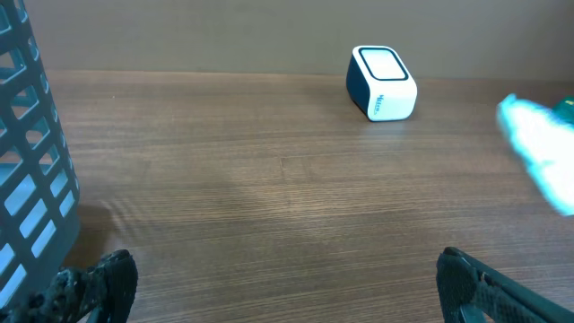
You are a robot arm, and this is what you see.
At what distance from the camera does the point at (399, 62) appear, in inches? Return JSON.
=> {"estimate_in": 19.7}
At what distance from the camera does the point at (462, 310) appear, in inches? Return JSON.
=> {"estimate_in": 3.1}
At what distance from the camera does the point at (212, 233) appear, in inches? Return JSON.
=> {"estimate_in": 11.2}
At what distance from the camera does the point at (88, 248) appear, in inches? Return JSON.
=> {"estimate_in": 10.2}
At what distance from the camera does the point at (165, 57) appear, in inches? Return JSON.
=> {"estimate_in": 21.7}
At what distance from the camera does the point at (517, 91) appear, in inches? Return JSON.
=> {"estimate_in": 25.8}
